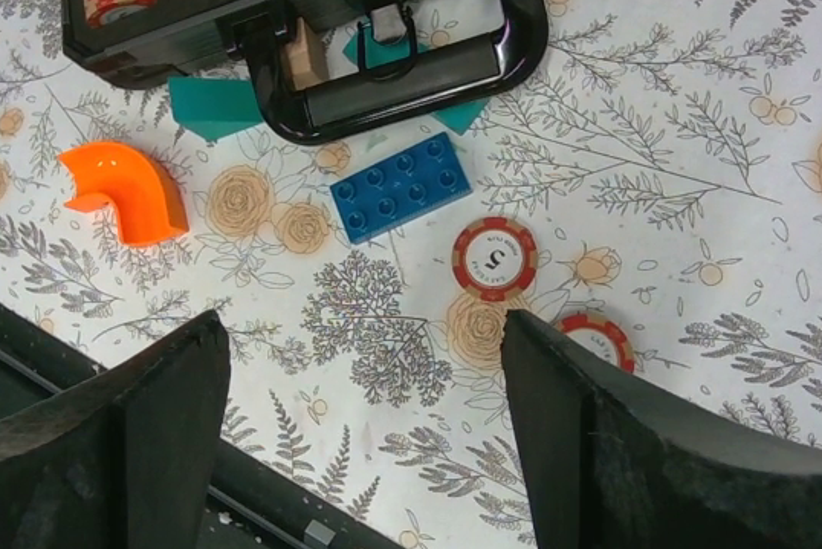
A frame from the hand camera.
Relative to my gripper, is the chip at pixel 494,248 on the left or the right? Relative to the end effector, the chip at pixel 494,248 falls on the right.
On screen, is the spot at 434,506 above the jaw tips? Nope.
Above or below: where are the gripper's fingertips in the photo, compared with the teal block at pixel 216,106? The gripper's fingertips appear below the teal block at pixel 216,106 in the photo.
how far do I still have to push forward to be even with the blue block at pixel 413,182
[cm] Looking down the gripper's axis, the fingertips are behind the blue block at pixel 413,182 by 14.5 centimetres.
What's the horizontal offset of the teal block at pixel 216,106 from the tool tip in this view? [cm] Taken left-right from the claw, the teal block at pixel 216,106 is located 7.9 centimetres to the left.
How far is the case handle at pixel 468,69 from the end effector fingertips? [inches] Measured at the fingertips, my distance to the case handle at pixel 468,69 is 6.8 inches.
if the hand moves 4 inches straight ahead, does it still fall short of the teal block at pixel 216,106 yep
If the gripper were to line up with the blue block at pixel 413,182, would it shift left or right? To reach the blue block at pixel 413,182, the hand has to go right.
